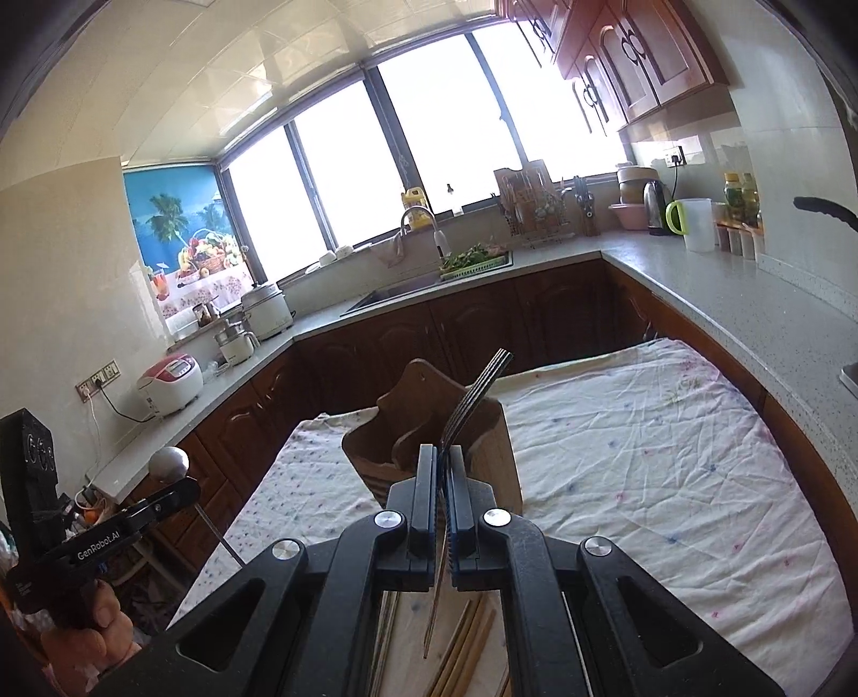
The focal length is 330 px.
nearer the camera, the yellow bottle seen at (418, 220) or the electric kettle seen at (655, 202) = electric kettle
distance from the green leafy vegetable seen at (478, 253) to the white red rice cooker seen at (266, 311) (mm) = 1225
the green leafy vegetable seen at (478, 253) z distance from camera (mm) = 1354
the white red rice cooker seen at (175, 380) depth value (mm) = 1010
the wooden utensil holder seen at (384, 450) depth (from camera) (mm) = 336
